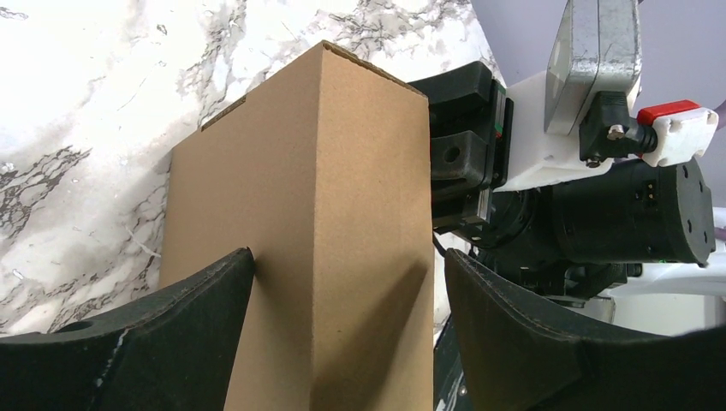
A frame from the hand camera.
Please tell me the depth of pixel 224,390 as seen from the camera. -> The camera is 11.7 centimetres from pixel 224,390.
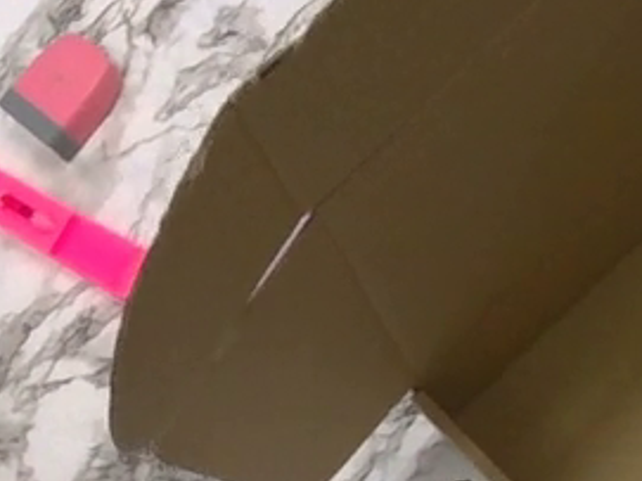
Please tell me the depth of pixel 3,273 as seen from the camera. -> The camera is 49.6 centimetres from pixel 3,273.
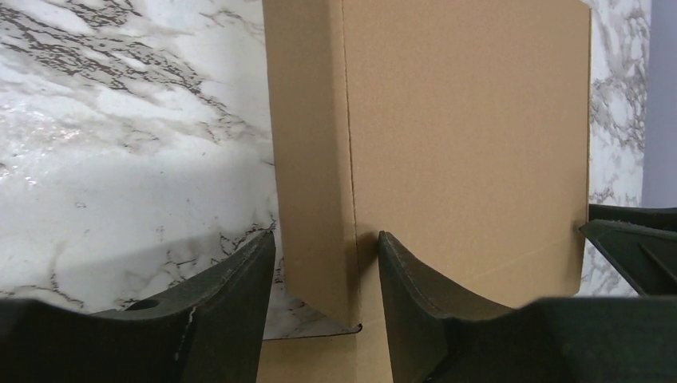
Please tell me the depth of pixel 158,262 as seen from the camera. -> The camera is 15.4 centimetres from pixel 158,262.
